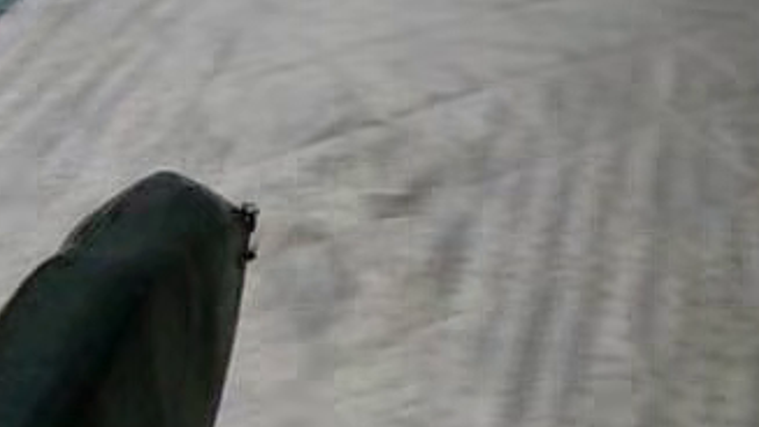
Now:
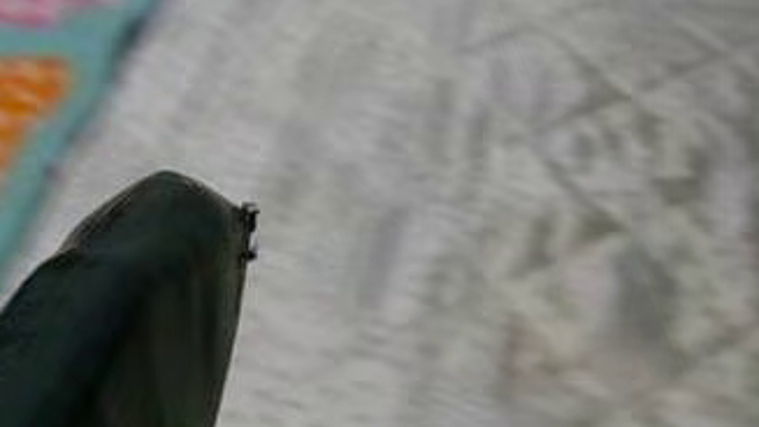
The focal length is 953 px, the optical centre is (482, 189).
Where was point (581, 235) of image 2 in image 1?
[285, 243]
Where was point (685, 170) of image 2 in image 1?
[404, 188]
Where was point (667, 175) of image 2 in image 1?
[385, 192]
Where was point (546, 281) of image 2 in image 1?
hidden
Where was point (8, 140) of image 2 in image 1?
out of view
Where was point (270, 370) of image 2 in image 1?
out of view
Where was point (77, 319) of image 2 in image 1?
on the gripper
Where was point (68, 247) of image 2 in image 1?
on the gripper
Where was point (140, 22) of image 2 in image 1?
out of view
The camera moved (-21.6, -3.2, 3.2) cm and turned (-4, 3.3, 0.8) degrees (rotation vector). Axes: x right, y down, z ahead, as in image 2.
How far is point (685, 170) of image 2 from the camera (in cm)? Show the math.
Match in image 1: (404, 188)
Lens distortion: small
Corrected for the turn = (404, 188) rotated by (4, -3.3, -0.8) degrees = (348, 123)
Shift in x = 348 − 685 = -337 px
Pixels from centre = 348 − 482 = -134 px
Depth = (focal length × move right − pixels from centre × move ahead) / shift = (953 × (-21.6) − (-134) × 3.2) / (-337) = (-20584.8 − (-428.8)) / (-337) = -20156 / (-337) = 59.8 cm
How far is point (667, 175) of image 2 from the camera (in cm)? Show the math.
Match in image 1: (385, 192)
Lens distortion: small
Corrected for the turn = (385, 192) rotated by (4, -3.3, -0.8) degrees = (328, 127)
Shift in x = 328 − 667 = -339 px
Pixels from centre = 328 − 482 = -154 px
Depth = (focal length × move right − pixels from centre × move ahead) / shift = (953 × (-21.6) − (-154) × 3.2) / (-339) = (-20584.8 − (-492.8)) / (-339) = -20092 / (-339) = 59.3 cm
